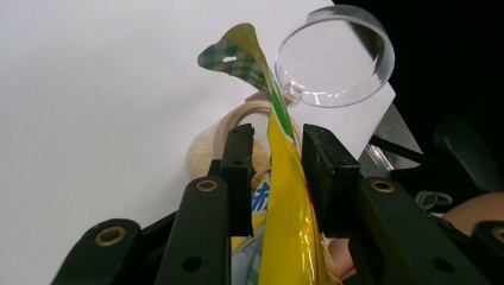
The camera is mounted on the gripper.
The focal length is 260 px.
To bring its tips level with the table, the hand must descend 172mm.
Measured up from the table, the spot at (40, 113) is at 0mm.
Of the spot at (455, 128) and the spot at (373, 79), the spot at (373, 79) is higher.
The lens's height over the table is 262mm.
